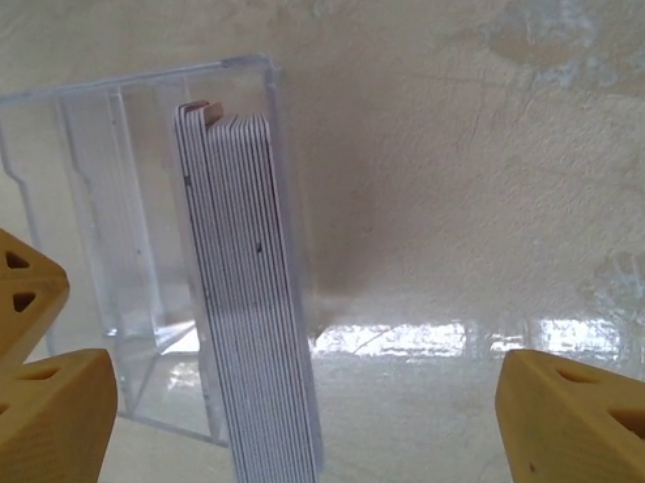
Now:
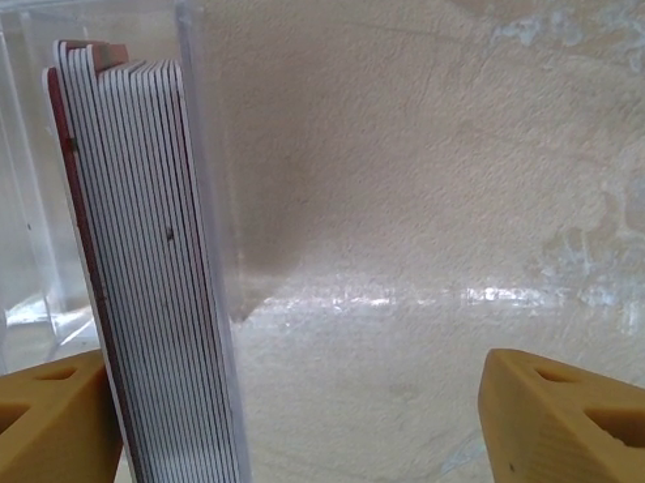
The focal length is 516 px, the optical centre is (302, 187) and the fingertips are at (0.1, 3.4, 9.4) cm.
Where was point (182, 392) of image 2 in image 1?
[267, 377]
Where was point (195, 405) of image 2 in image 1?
[278, 389]
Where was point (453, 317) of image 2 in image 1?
[511, 337]
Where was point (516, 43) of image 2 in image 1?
[556, 86]
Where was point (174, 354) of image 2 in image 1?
[261, 345]
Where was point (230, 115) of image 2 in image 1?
[305, 155]
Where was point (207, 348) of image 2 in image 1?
[288, 341]
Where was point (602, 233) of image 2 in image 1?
out of view
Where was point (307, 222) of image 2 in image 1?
[372, 248]
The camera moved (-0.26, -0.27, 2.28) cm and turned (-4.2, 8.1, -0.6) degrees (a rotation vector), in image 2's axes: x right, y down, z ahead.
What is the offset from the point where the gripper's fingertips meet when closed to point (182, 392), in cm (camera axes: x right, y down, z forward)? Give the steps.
Match in image 1: (267, 377)
Lens distortion: small
Corrected for the turn = (267, 377) rotated by (4.2, -8.1, 0.6) degrees = (192, 338)
Disparity in y = 338 − 392 = -54 px
Pixels from centre = 338 − 187 = 151 px
Depth = (focal length × move down − pixels from centre × move ahead) / disparity = (516 × (-0.27) − 151 × 2.28) / (-54) = (-139.32 − 344.28) / (-54) = -483.6 / (-54) = 9.0 cm
Right of the camera = (x − centre x) × depth / focal length = (182 − 302) × 9.0 / 516 = -2.1 cm
Down from the camera = (y − centre y) × depth / focal length = (392 − 187) × 9.0 / 516 = 3.6 cm
Offset = (right, down, depth) − fingertips = (-2.1, 3.6, 9.0) − (0.1, 3.4, 9.4) = (-2.2, 0.2, -0.4) cm
Would closing now pinch that exact spot? maybe
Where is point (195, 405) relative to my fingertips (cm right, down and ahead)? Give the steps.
Match in image 1: (278, 389)
Lens distortion: small
Corrected for the turn = (278, 389) rotated by (4.2, -8.1, 0.6) degrees = (204, 349)
Disparity in y = 349 − 405 = -56 px
Pixels from centre = 349 − 187 = 162 px
Depth = (focal length × move down − pixels from centre × move ahead) / disparity = (516 × (-0.27) − 162 × 2.28) / (-56) = (-139.32 − 369.36) / (-56) = -508.68 / (-56) = 9.1 cm
Right of the camera = (x − centre x) × depth / focal length = (195 − 302) × 9.1 / 516 = -1.9 cm
Down from the camera = (y − centre y) × depth / focal length = (405 − 187) × 9.1 / 516 = 3.8 cm
Offset = (right, down, depth) − fingertips = (-1.9, 3.8, 9.1) − (0.1, 3.4, 9.4) = (-2.0, 0.4, -0.3) cm
Would closing now pinch that exact spot? yes
